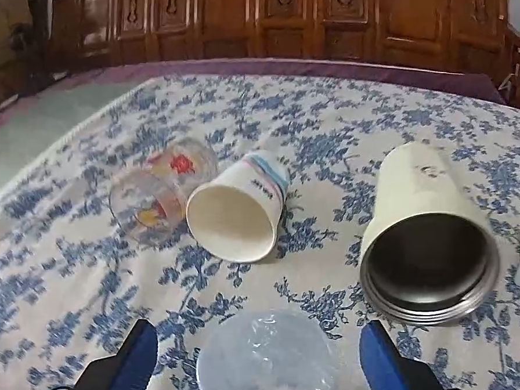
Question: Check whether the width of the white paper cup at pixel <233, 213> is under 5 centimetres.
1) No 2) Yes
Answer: 1)

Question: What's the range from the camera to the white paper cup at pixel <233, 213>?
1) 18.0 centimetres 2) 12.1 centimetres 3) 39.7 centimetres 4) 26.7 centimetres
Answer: 4)

